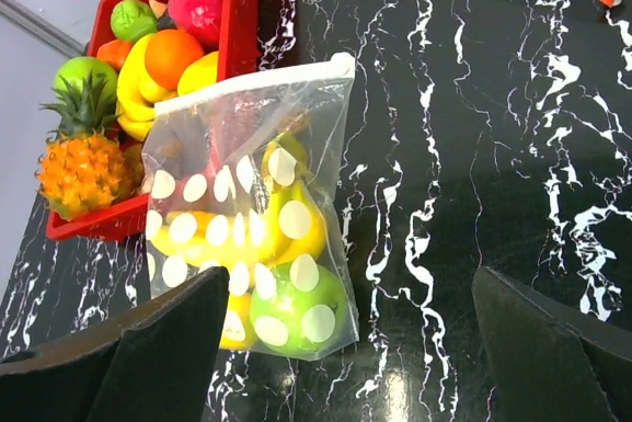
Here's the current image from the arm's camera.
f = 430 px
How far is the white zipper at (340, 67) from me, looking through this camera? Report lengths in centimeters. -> Somewhere near 32.5 centimeters.
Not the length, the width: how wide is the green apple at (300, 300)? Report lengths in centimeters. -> Around 7.8 centimeters across.
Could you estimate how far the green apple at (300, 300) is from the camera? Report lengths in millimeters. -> The green apple at (300, 300) sits about 330 millimeters away.
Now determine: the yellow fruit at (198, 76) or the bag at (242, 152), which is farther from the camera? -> It's the yellow fruit.
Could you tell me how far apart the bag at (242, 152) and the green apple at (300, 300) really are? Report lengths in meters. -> 0.134 meters or so.
